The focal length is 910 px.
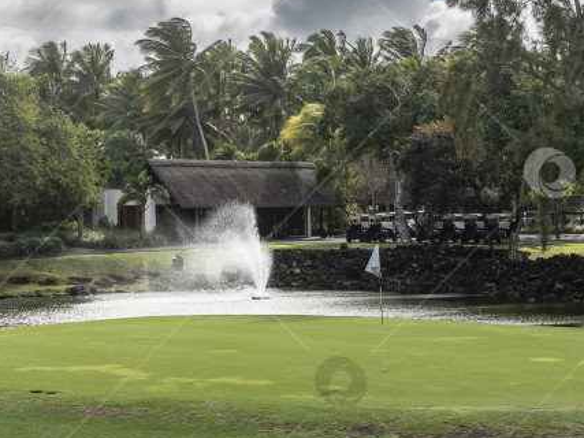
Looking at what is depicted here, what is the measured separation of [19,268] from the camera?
44205mm

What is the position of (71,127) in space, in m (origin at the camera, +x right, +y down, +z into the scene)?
(-12.07, -4.99, 50.25)

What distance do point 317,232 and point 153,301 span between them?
1209 inches

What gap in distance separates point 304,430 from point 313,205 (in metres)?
55.3

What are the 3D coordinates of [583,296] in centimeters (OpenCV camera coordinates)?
(1209, 320, 3788)

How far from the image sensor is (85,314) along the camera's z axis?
32464 mm

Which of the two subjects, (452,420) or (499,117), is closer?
(452,420)

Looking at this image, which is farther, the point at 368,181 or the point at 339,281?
the point at 368,181

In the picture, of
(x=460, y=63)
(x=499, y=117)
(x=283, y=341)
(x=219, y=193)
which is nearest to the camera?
(x=283, y=341)

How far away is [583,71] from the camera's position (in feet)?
87.0

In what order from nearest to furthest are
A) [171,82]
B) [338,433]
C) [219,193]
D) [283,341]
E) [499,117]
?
[338,433] < [283,341] < [499,117] < [219,193] < [171,82]

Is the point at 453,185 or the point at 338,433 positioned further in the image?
the point at 453,185

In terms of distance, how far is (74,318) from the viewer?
1213 inches

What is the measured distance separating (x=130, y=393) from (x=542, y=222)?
20.5 metres

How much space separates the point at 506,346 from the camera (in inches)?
596

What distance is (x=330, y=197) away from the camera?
65.7m

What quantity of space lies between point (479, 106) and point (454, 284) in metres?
10.5

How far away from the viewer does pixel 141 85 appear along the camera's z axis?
2939 inches

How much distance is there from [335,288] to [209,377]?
112 ft

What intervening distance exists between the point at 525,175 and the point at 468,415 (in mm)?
18542

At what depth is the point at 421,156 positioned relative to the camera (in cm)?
5025

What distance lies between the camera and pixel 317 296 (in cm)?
4094

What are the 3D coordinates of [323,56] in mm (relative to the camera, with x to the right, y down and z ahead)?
(2689, -13843, 77657)
